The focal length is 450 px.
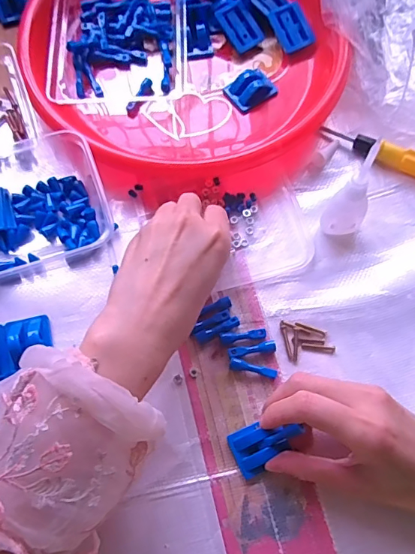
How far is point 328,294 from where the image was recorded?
372 millimetres

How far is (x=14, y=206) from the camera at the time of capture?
1.318ft

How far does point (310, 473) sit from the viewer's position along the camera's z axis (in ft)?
0.935

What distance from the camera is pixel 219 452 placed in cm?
31.8

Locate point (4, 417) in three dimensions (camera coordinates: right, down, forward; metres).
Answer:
(-0.101, 0.071, 0.219)

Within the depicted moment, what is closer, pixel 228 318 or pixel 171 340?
pixel 171 340

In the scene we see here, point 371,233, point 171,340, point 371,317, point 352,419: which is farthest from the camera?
point 371,233

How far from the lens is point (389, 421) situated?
10.00 inches

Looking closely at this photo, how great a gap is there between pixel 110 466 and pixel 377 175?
34.6cm

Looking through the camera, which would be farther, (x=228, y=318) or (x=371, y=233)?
(x=371, y=233)

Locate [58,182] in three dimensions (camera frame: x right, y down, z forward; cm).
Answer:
(-13.1, -8.0, 41.5)

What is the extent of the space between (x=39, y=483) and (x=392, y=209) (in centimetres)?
35.5

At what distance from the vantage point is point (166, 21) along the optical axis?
1.598ft

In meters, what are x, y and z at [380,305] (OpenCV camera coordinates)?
(0.144, 0.026, 0.366)

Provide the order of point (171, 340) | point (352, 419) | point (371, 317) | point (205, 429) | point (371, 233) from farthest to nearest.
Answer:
1. point (371, 233)
2. point (371, 317)
3. point (205, 429)
4. point (171, 340)
5. point (352, 419)

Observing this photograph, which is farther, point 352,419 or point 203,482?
point 203,482

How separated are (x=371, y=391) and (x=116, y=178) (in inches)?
10.92

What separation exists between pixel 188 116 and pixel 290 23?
5.79 inches

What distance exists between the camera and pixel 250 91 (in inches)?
17.63

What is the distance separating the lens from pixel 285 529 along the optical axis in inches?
11.56

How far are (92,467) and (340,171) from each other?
33.5 centimetres

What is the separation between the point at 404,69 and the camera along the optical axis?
1.365 ft

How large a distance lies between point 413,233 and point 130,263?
25.5 centimetres
